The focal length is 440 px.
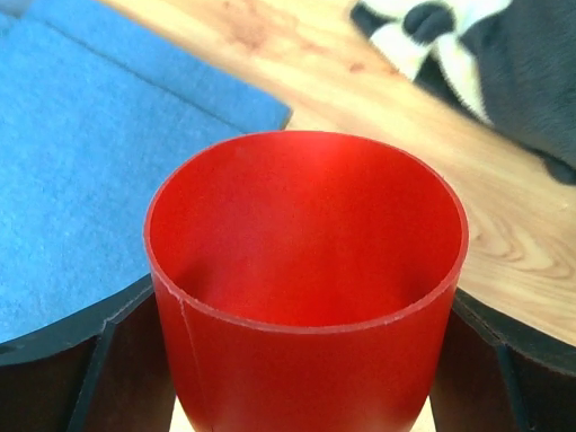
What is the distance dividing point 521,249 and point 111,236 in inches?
9.29

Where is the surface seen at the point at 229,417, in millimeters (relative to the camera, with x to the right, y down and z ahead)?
(-13, 44, 95)

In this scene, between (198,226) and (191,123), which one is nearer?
(198,226)

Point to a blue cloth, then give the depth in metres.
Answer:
[42,206], 0.259 metres

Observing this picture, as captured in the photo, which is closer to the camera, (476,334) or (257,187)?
(476,334)

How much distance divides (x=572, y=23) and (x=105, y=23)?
0.246m

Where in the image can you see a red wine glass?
(306, 308)

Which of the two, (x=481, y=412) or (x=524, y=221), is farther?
(x=524, y=221)

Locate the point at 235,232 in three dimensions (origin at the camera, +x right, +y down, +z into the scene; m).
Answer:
(-0.017, 0.005, 0.141)

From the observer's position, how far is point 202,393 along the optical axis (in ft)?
0.315

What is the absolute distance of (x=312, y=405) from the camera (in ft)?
0.283

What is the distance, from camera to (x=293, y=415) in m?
0.088

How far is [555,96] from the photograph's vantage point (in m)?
0.183

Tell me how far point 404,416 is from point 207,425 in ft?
0.150

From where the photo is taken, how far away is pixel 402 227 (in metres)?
0.130

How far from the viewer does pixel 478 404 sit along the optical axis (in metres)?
0.091

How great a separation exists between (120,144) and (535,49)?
22.0 centimetres

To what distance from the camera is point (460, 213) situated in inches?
4.06

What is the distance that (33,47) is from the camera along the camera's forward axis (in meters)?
0.269
